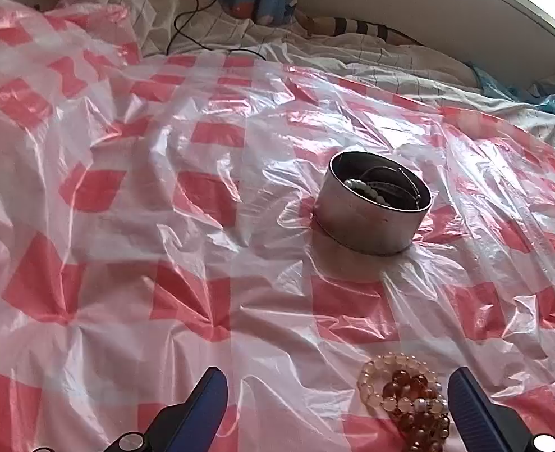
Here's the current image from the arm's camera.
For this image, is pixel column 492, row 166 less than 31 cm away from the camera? no
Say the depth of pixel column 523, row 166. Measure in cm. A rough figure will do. Close to 58 cm.
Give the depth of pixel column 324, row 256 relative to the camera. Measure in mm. Around 269 mm.
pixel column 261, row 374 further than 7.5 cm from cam yes
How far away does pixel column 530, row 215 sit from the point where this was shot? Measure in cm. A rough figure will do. Pixel column 530, row 215 sits about 38 cm away.
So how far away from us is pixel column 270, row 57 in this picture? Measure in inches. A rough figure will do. Looks like 28 in.
